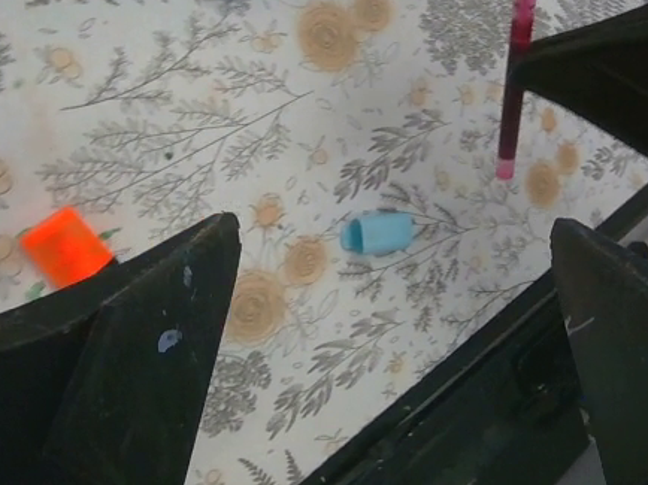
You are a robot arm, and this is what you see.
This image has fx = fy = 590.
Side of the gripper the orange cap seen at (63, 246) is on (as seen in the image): left
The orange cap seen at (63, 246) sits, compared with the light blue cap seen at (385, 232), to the left in the photo.
